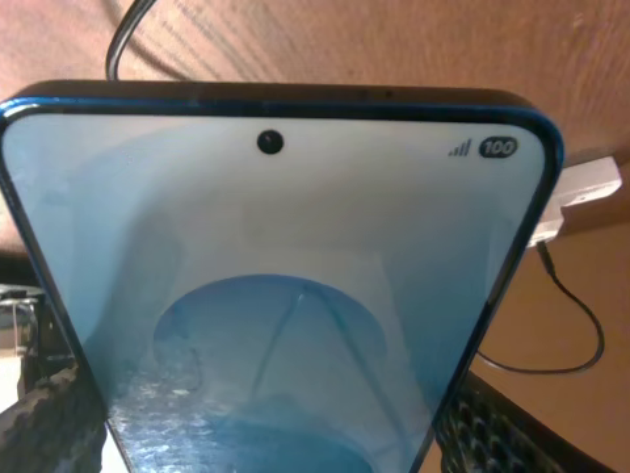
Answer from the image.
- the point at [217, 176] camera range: 6.0 centimetres
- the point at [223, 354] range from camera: 8.0 centimetres
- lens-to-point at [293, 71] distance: 21.6 centimetres
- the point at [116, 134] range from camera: 5.6 centimetres
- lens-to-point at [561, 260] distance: 77.0 centimetres
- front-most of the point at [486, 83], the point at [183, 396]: the point at [183, 396]
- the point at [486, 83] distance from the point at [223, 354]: 24.3 centimetres
